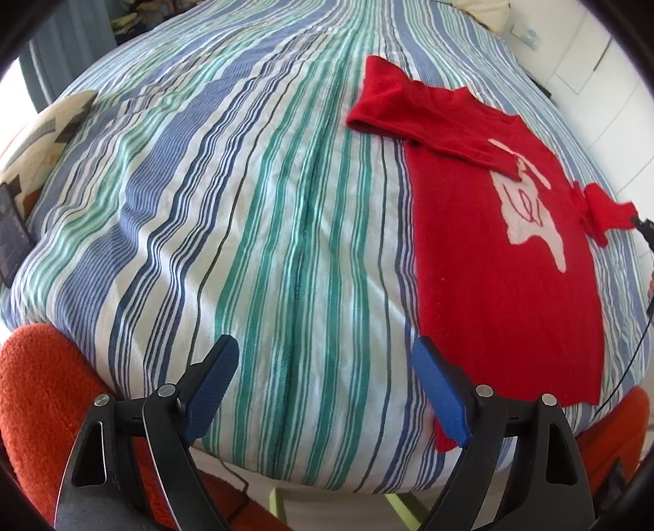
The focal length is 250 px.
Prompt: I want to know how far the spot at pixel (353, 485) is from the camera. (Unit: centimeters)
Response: It's about 11.9 centimeters away.

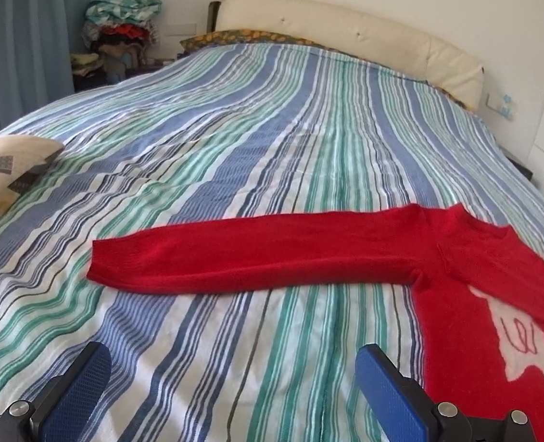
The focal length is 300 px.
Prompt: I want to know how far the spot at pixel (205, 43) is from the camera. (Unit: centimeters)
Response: It's about 150.2 centimeters away.

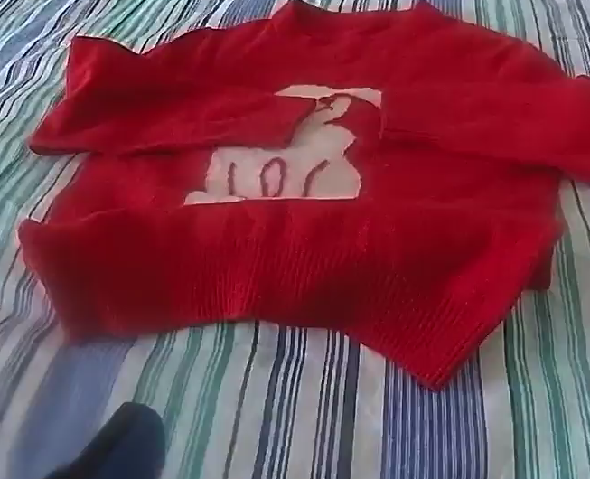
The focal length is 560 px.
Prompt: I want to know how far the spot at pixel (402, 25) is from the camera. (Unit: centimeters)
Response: It's about 49.3 centimeters away.

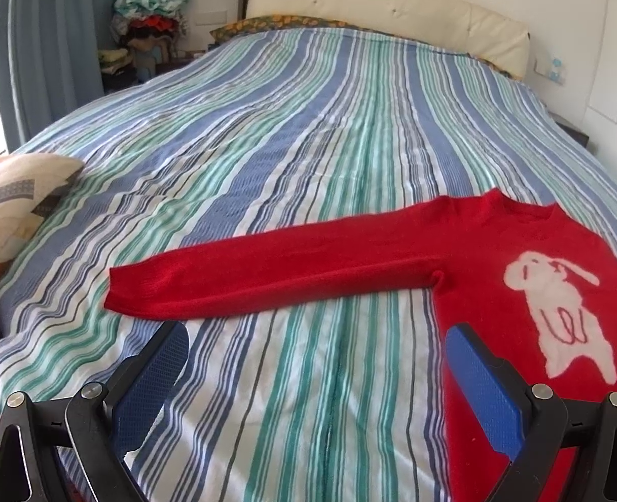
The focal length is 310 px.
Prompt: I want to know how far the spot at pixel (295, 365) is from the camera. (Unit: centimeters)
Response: It's about 22.9 centimeters away.

